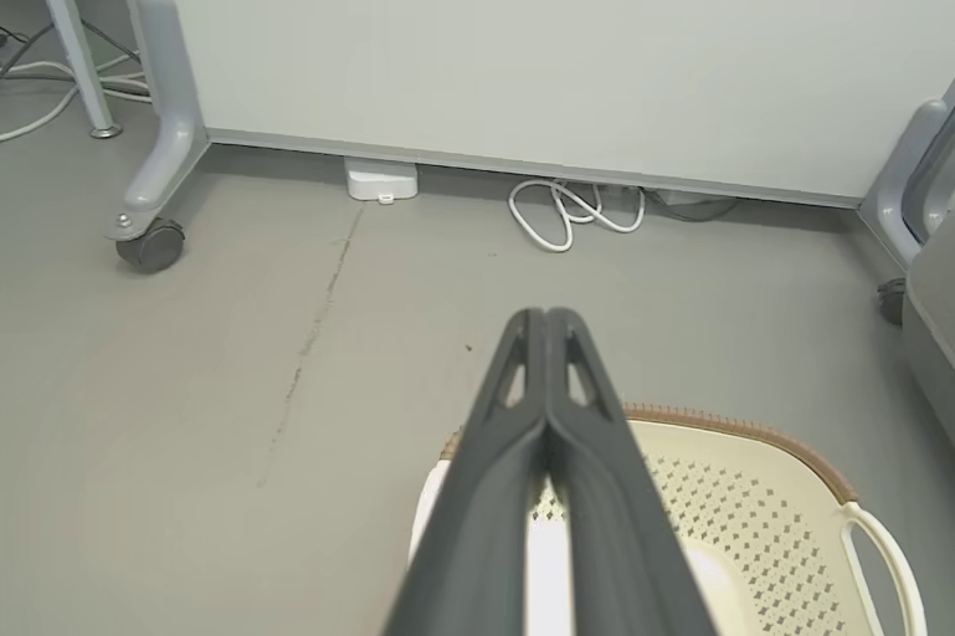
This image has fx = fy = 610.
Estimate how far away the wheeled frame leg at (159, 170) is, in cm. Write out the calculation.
Real span ≈ 28.3 cm
Edges: (146, 269), (179, 19)
Span in the image = √((179 − 146)² + (269 − 19)²) = 252 px
Depth = focal length × real span ÷ span in the image = 610 × 28.3 ÷ 252 = 68.5 cm
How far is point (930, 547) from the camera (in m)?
0.570
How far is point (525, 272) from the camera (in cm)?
76.0
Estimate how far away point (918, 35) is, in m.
0.719
